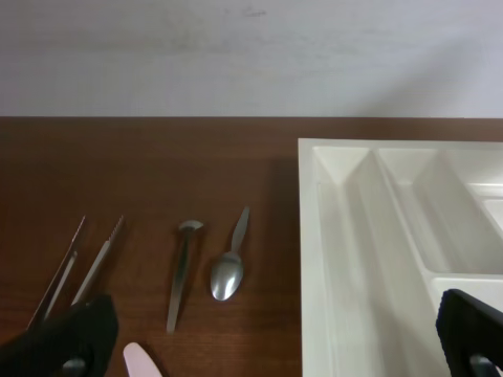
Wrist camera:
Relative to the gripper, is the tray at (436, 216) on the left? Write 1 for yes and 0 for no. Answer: 0
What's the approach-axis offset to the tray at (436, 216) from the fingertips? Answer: about 26.4 cm
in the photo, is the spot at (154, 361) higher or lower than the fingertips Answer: lower
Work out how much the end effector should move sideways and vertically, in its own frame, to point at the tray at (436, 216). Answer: right: 17.9 cm and down: 12.6 cm
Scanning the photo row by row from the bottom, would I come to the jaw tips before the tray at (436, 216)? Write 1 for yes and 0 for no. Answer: 1
